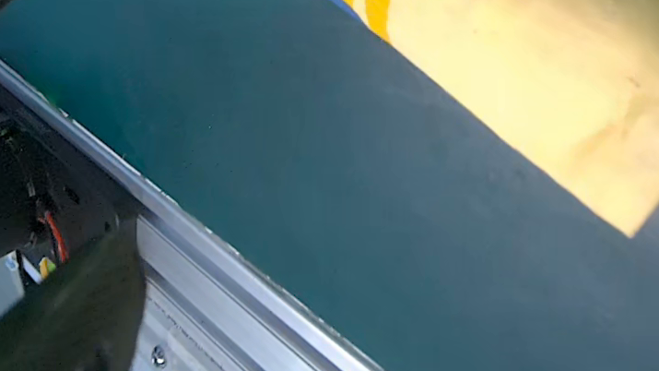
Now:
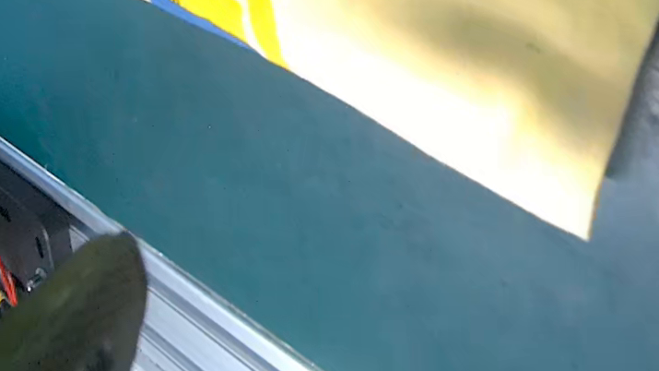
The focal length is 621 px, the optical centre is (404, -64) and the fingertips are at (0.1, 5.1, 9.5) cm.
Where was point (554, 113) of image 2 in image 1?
[636, 135]
